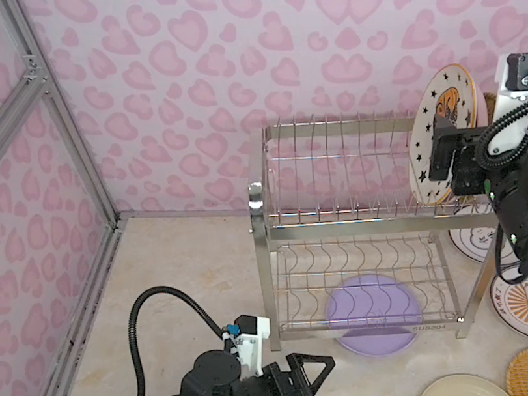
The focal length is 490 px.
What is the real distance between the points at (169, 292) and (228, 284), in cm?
40.3
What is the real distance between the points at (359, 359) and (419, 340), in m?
0.132
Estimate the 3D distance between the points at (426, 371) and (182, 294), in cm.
51.1
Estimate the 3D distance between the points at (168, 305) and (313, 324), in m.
0.327
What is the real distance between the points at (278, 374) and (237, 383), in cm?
9.5
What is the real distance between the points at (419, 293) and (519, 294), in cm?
22.7
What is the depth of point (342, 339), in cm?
97.0
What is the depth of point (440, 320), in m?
0.988
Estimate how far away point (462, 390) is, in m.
0.906
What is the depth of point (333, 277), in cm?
105.2
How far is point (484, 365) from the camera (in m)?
0.965
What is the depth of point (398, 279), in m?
1.056
